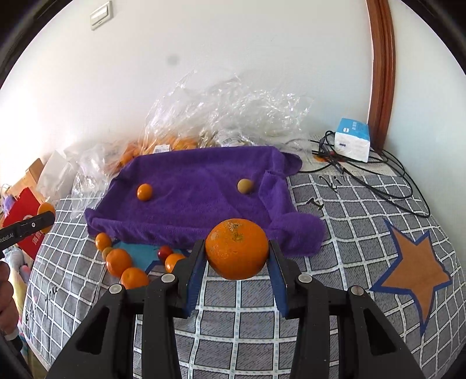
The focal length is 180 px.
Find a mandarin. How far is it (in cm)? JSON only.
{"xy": [237, 252], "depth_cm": 9.8}
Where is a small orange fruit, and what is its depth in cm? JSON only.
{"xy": [144, 191], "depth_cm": 30.0}
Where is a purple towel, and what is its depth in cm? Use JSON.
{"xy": [198, 192], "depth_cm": 31.1}
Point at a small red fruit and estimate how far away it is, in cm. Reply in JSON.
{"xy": [164, 252], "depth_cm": 21.4}
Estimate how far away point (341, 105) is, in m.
0.411
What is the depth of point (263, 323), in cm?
15.5
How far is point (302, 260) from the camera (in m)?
0.205
